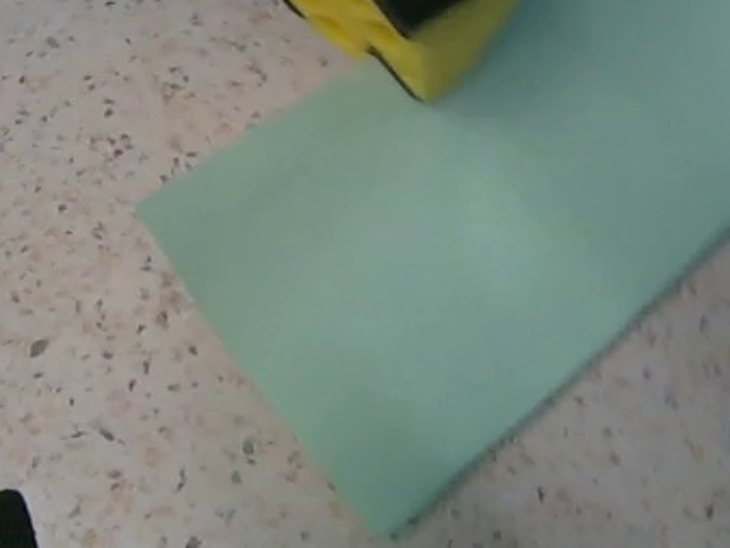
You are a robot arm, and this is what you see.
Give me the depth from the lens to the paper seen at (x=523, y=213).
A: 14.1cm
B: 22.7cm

B

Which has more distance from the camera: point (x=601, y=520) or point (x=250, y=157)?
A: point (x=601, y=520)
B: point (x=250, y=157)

B

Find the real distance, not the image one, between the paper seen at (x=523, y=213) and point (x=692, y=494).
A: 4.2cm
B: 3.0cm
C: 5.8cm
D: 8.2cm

D

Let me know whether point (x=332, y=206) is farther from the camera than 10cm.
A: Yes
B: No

A

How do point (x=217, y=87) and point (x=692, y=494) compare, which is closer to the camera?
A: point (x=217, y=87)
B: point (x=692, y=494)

B

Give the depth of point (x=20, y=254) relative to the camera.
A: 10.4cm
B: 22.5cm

B

